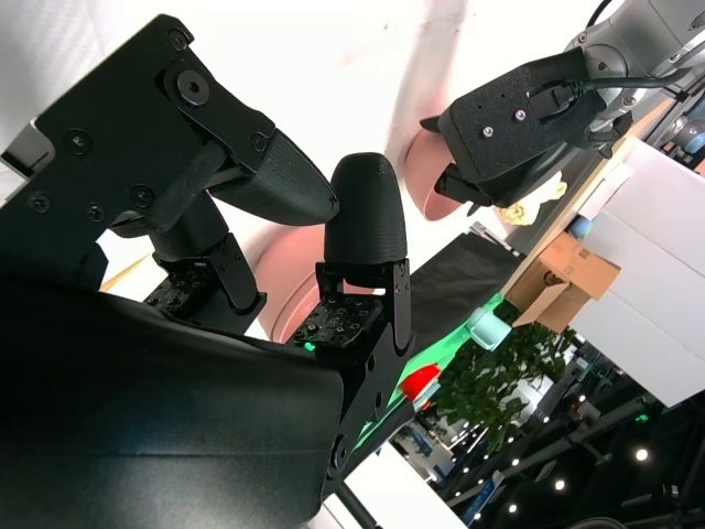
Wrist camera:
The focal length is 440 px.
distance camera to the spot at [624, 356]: 2294 millimeters
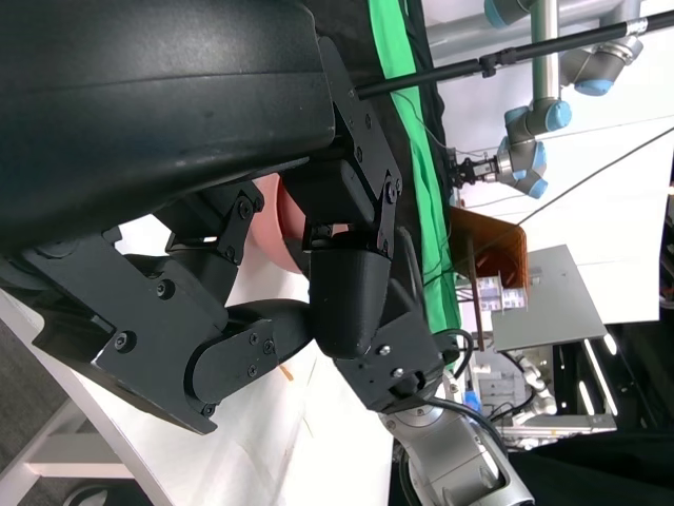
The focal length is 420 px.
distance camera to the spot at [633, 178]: 1988 millimeters
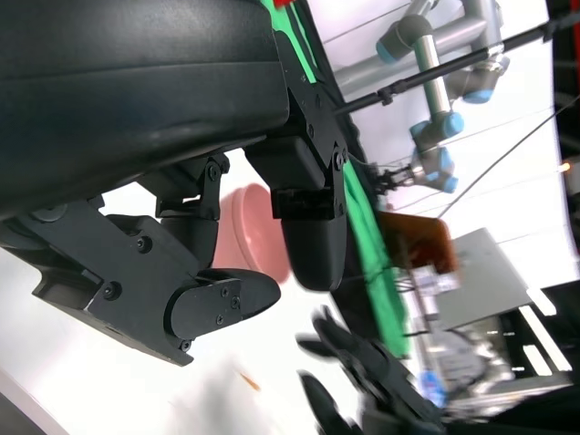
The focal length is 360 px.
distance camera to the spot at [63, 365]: 214 millimeters
